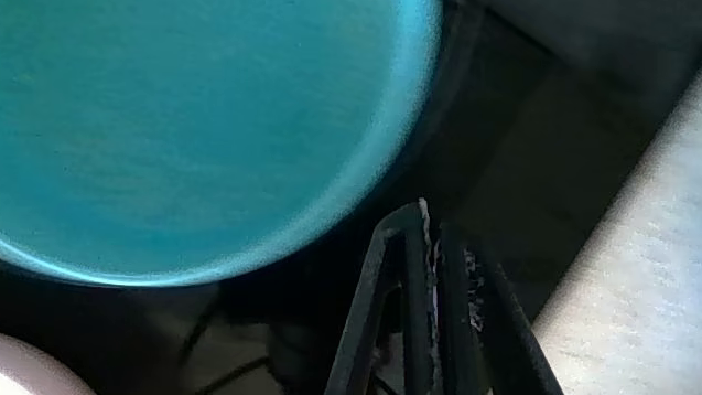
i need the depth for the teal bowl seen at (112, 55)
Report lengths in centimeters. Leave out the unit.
17.5
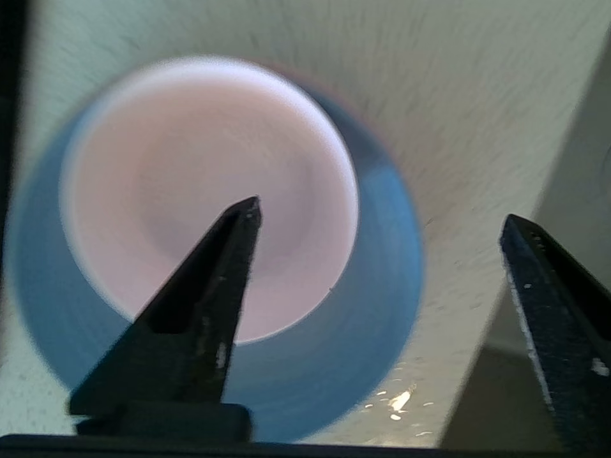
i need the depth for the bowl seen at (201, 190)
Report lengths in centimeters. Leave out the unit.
22.2
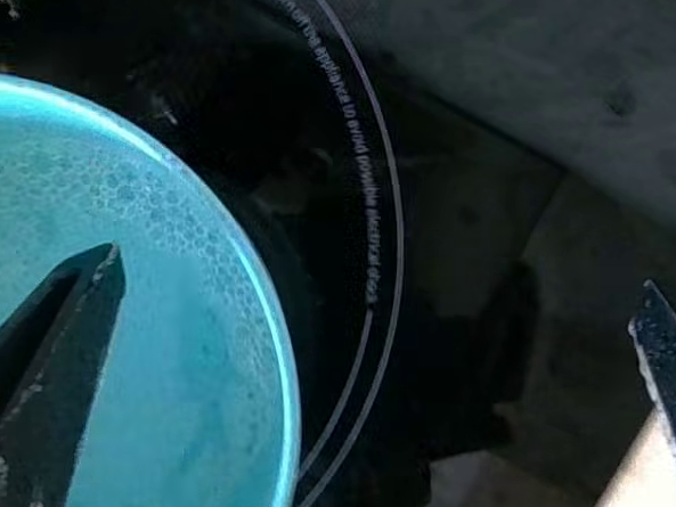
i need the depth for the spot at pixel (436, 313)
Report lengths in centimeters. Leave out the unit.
17.5
